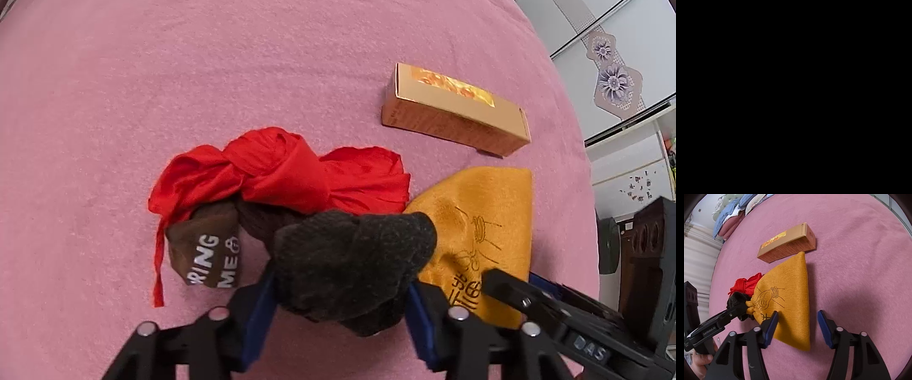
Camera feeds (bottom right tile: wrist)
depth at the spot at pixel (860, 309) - 3.9 inches
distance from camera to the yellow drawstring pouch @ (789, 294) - 4.7 inches
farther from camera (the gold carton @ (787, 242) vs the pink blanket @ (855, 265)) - The gold carton
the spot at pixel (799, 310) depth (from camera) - 4.3 inches
